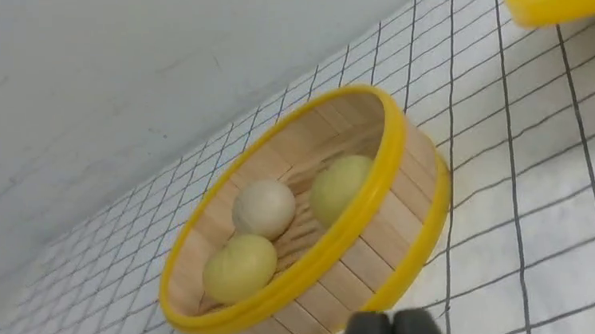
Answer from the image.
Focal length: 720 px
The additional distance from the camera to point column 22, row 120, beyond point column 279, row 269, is 479 millimeters.
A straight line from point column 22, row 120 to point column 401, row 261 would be 704 millimeters long.
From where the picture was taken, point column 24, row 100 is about 971 millimeters away.
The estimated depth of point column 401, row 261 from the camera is 445 millimeters.
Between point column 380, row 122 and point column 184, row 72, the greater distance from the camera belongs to point column 184, row 72.
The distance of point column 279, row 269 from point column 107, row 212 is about 589 millimeters.
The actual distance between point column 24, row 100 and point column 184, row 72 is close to 223 millimeters.
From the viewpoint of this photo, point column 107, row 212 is 1046 millimeters away.
